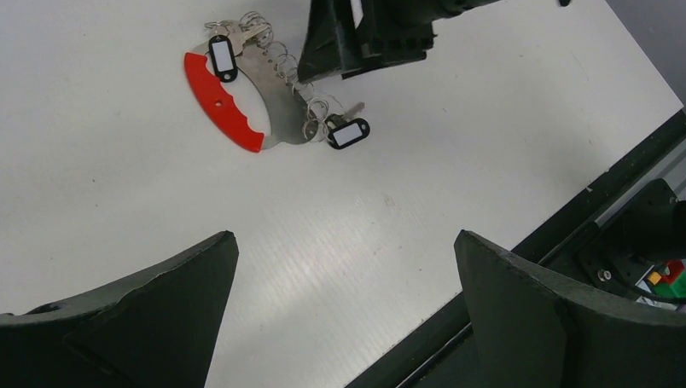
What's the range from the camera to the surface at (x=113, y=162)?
It's roughly 31.5 centimetres from the lens.

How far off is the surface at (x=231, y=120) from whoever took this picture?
35.0 centimetres.

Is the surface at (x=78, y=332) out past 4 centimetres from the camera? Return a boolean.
true

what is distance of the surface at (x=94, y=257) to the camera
Approximately 29.3 centimetres.

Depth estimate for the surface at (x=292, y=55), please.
Looks like 38.3 centimetres.

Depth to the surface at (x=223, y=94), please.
Approximately 35.4 centimetres.

